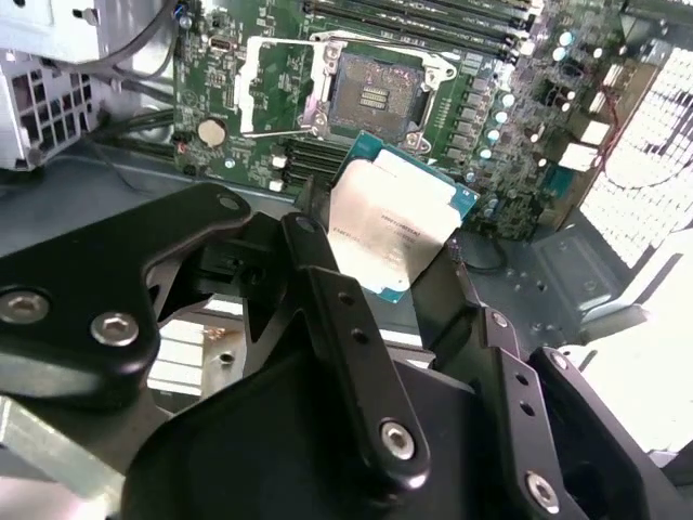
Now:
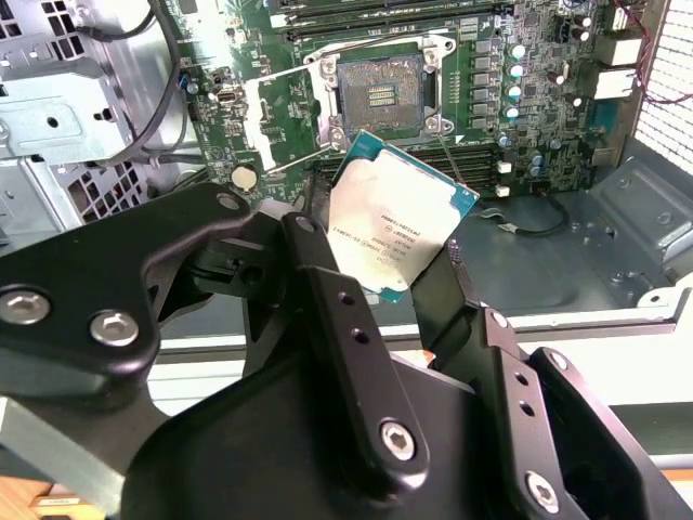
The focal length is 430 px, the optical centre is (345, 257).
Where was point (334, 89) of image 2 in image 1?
[331, 75]
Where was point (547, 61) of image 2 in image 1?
[528, 117]
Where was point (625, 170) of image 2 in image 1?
[565, 235]
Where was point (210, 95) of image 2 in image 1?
[203, 37]
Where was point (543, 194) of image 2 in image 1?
[489, 235]
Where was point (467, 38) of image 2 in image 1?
[467, 71]
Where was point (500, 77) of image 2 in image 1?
[485, 117]
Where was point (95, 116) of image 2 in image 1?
[75, 12]
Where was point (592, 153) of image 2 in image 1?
[541, 211]
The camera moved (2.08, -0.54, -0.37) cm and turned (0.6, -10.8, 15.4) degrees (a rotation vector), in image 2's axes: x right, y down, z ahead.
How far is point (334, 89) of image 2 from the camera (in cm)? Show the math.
Same point in image 1: (331, 75)
Lens distortion: small
Without the rotation = (331, 75) rotated by (-0.6, 10.8, -15.4) degrees = (364, 79)
Parallax in x = 364 - 334 = 30 px
Pixels from centre = 364 - 345 = 19 px
Depth = (focal length * move right - pixels from centre * move ahead) / parallax = (430 * 2.08 - 19 * (-0.37)) / 30 = (894.4 - (-7.03)) / 30 = 901.43 / 30 = 30.0 cm
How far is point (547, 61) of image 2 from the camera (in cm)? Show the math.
Same point in image 1: (528, 117)
Lens distortion: small
Without the rotation = (528, 117) rotated by (-0.6, 10.8, -15.4) degrees = (582, 50)
Parallax in x = 582 - 547 = 35 px
Pixels from centre = 582 - 345 = 237 px
Depth = (focal length * move right - pixels from centre * move ahead) / parallax = (430 * 2.08 - 237 * (-0.37)) / 35 = (894.4 - (-87.69)) / 35 = 982.09 / 35 = 28.1 cm
